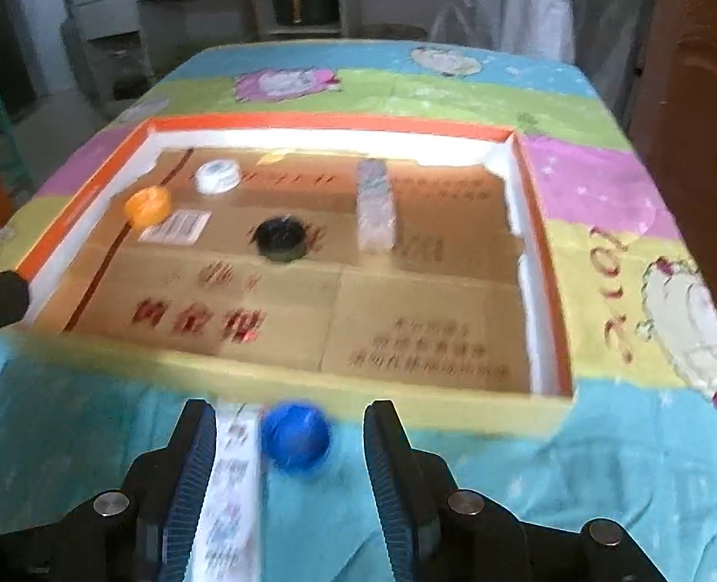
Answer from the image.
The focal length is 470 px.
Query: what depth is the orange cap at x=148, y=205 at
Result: 11.3 inches
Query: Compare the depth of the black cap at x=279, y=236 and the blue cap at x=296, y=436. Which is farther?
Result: the black cap
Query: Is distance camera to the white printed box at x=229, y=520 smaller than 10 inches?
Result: yes
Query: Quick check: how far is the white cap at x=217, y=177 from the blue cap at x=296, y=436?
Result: 7.9 inches
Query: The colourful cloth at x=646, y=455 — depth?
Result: 7.4 inches
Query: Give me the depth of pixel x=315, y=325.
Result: 9.4 inches
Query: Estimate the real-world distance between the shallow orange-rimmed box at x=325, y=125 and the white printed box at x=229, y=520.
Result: 11.1 inches
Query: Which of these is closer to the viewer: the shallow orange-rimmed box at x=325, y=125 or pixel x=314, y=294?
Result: pixel x=314, y=294
